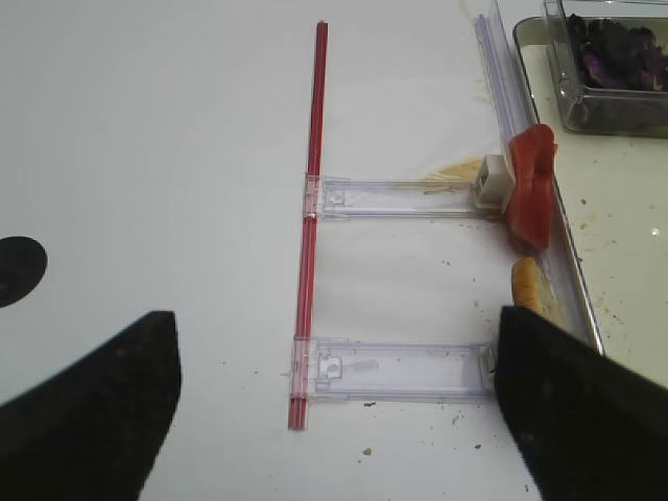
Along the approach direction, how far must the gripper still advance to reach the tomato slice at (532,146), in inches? Approximately 9.9 in.
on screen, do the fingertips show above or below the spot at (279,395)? Above.
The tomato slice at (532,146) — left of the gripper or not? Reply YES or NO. NO
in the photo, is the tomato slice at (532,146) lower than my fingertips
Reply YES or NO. NO.
